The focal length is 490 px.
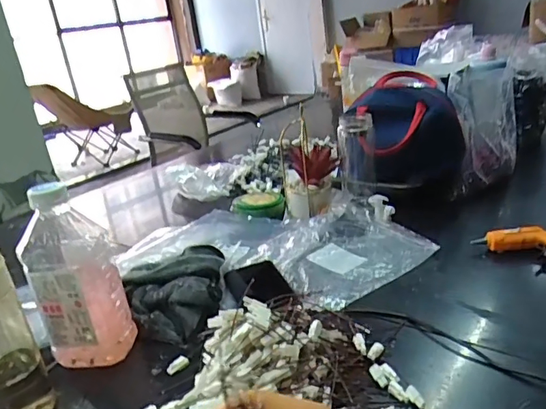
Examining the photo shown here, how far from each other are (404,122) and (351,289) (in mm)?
358

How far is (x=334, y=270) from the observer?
0.745 m

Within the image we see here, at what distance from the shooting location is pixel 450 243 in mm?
745

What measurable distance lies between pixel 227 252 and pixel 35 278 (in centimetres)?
34.2

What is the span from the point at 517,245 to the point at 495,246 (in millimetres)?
31

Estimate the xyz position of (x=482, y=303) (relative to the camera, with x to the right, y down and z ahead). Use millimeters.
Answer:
(270, 127, 627)

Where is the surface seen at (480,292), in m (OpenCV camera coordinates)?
(0.278, 0.118, 0.651)

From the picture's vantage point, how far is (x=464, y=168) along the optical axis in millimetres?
920

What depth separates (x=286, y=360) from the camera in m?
0.482

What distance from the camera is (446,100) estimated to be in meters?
0.933

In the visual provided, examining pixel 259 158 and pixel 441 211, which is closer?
pixel 441 211

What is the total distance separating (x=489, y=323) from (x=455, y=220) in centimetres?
40.7

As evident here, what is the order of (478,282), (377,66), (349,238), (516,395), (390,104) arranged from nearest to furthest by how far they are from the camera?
(516,395)
(478,282)
(349,238)
(390,104)
(377,66)

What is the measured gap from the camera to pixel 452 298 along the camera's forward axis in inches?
25.39

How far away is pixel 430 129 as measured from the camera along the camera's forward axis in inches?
34.53

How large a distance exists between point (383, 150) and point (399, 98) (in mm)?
104

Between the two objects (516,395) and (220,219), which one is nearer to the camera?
(516,395)

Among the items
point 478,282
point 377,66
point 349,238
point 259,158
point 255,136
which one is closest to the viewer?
point 478,282

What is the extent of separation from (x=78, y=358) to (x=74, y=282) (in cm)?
10.9

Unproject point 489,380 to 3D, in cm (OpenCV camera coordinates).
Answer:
(21.9, 17.8, 49.0)

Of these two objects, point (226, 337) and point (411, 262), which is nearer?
point (226, 337)

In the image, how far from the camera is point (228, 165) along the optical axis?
3.910ft

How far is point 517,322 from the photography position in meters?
0.580
